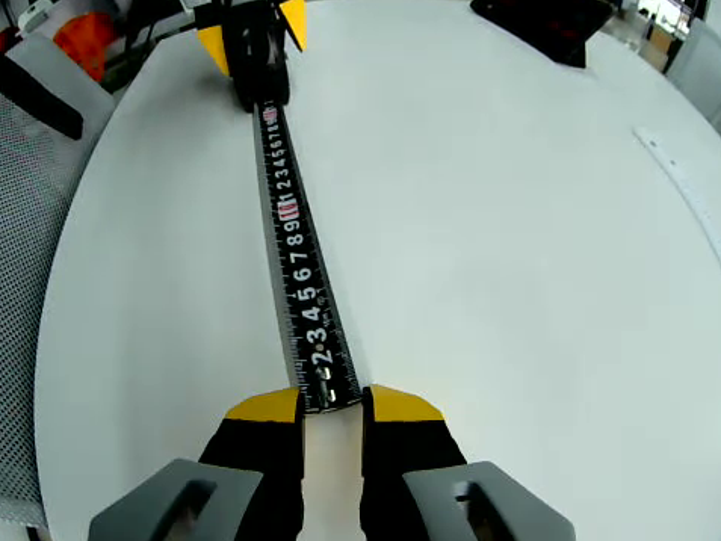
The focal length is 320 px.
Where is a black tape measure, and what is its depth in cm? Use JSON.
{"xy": [325, 375], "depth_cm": 11.7}
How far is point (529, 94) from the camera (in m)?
0.253
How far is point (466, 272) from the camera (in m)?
0.157
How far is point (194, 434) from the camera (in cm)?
11.7
